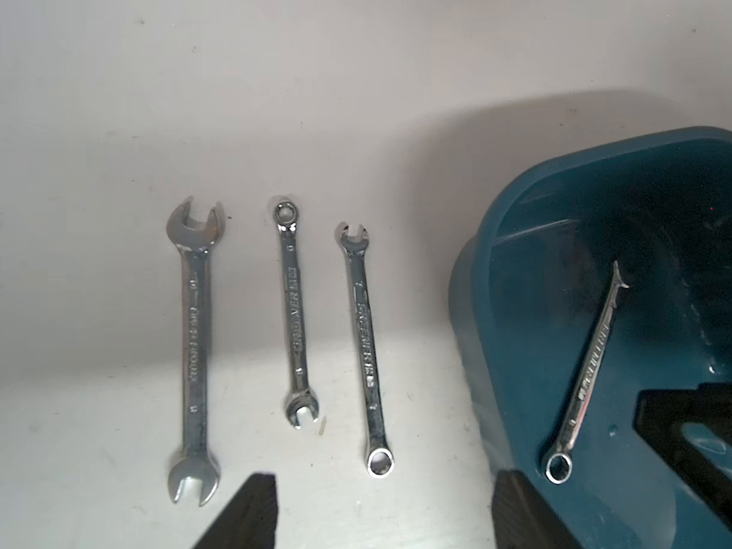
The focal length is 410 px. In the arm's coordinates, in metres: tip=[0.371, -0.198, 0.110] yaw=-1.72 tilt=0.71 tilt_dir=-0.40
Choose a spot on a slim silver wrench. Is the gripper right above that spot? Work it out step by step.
Slim silver wrench: pixel (300, 399)
Going straight down, the gripper lands at: (347, 421)
Gap right in the picture: about -0.022 m
Gap up in the picture: about 0.010 m
Picture right, in the arm's axes = (cos(yaw), sin(yaw)) = (cos(-1.72), sin(-1.72)) = (-0.149, -0.989)
Picture up, in the arm's axes = (-sin(yaw), cos(yaw)) = (0.989, -0.149)
Move = gap right * picture right + gap up * picture up = -0.022 * (-0.149, -0.989) + 0.010 * (0.989, -0.149) = (0.013, 0.020) m
New position = tip + move = (0.371, -0.198) + (0.013, 0.020) = (0.384, -0.178) m
Length of the move = sqrt(0.013^2 + 0.020^2) = 0.024 m
Lined up (within 0.02 m)? 0.024 >= 0.02, so no
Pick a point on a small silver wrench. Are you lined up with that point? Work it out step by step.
Small silver wrench: pixel (557, 459)
Going straight down, the gripper lands at: (347, 421)
Gap right in the picture: about 0.104 m
Gap up in the picture: about -0.019 m
Picture right, in the arm's axes = (cos(yaw), sin(yaw)) = (cos(-1.72), sin(-1.72)) = (-0.149, -0.989)
Picture up, in the arm's axes = (-sin(yaw), cos(yaw)) = (0.989, -0.149)
Move = gap right * picture right + gap up * picture up = 0.104 * (-0.149, -0.989) + (-0.019) * (0.989, -0.149) = (-0.034, -0.100) m
New position = tip + move = (0.371, -0.198) + (-0.034, -0.100) = (0.337, -0.298) m
Length of the move = sqrt((-0.034)^2 + (-0.100)^2) = 0.106 m
Lined up (within 0.02 m)? 0.106 >= 0.02, so no
